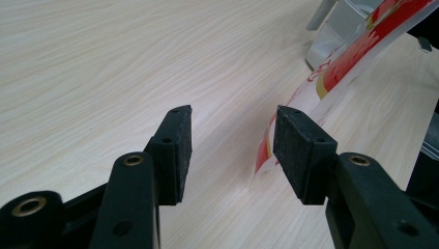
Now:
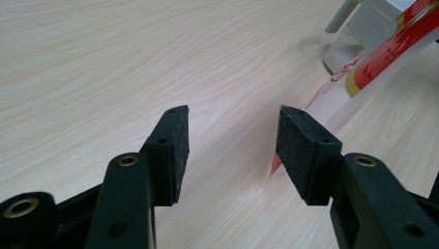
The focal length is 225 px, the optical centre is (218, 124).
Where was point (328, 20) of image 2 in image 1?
[310, 17]
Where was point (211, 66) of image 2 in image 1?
[194, 68]
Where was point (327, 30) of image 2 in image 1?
[308, 28]
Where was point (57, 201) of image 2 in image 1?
hidden
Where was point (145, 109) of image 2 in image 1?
[128, 114]
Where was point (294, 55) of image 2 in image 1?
[277, 54]
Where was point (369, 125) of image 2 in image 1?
[350, 120]
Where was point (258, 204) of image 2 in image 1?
[243, 204]
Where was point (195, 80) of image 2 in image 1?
[178, 82]
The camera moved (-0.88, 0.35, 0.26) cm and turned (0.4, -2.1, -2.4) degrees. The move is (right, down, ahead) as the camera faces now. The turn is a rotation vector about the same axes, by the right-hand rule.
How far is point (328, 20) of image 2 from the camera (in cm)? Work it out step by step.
In image 1: (310, 17)
Lens distortion: small
With the camera's turn undone = (310, 17) rotated by (-0.4, 2.1, 2.4) degrees = (324, 21)
Parallax in x = 324 - 328 = -4 px, too small to triangulate
Depth by eye ≈ 44.3 cm
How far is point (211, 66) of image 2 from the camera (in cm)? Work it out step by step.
In image 1: (194, 68)
Lens distortion: small
With the camera's turn undone = (194, 68) rotated by (-0.4, 2.1, 2.4) degrees = (205, 69)
Parallax in x = 205 - 211 = -6 px, too small to triangulate
Depth by eye ≈ 30.8 cm
